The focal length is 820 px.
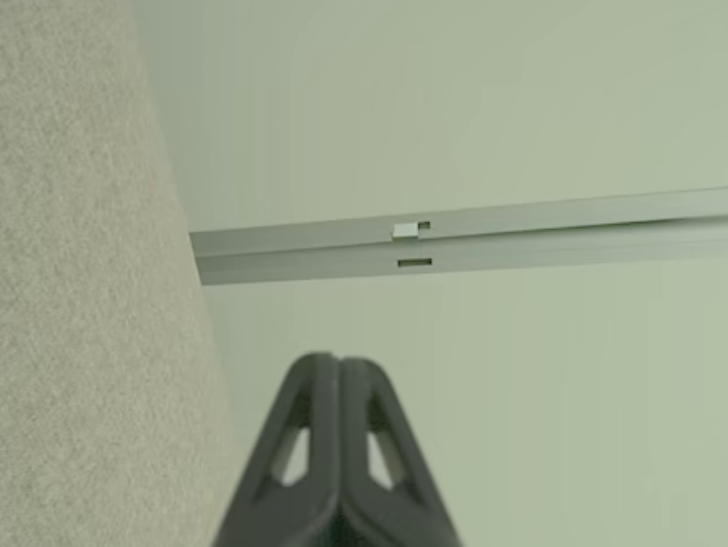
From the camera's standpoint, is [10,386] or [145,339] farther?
[145,339]

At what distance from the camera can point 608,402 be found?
0.859 m

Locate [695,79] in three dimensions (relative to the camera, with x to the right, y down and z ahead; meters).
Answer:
(0.263, -0.153, 0.683)

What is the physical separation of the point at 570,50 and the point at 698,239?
0.714 ft

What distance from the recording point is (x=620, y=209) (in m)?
0.743

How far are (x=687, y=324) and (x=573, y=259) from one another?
137 mm

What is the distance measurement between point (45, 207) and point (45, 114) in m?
0.031

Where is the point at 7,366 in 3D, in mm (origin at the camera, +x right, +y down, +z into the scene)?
(-102, 27, 226)

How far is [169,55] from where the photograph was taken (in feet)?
2.225

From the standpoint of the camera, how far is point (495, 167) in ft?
2.381

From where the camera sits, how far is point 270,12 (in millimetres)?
657

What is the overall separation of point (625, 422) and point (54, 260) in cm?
73.4

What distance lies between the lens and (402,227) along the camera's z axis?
76.8cm

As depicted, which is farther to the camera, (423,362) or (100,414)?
(423,362)

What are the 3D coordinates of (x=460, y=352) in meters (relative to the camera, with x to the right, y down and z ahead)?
(0.097, 0.081, 0.831)

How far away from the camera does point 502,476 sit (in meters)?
0.915

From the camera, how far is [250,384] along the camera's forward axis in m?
0.856

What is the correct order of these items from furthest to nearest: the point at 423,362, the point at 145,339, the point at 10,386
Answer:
the point at 423,362
the point at 145,339
the point at 10,386

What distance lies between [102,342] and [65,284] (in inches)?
1.34

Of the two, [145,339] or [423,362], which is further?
[423,362]

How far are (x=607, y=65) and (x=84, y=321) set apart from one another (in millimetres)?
524

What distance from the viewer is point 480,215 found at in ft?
2.485

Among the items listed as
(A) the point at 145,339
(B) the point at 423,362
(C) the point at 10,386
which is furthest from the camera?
(B) the point at 423,362
